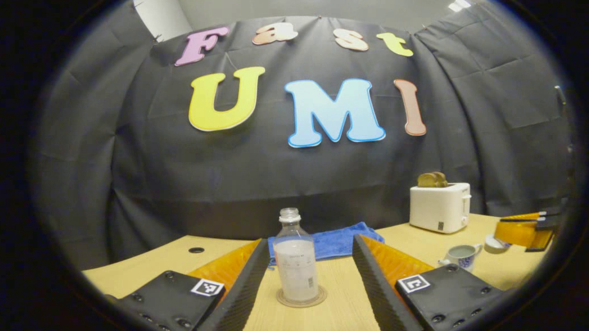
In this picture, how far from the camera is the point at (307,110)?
Around 26 in.

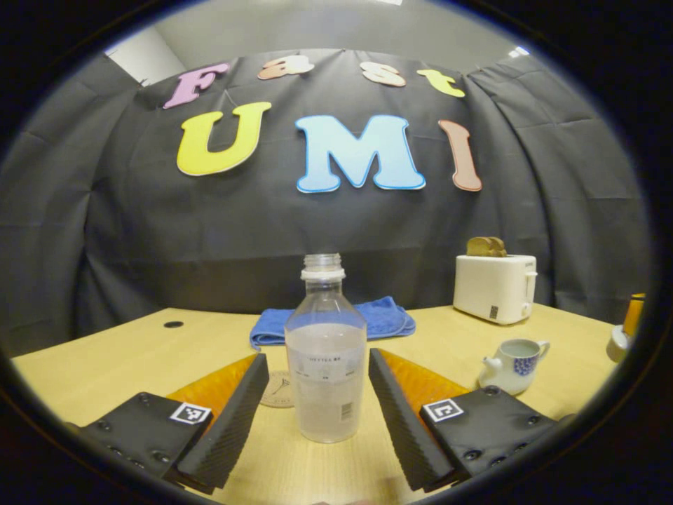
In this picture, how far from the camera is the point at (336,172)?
Around 24 in.

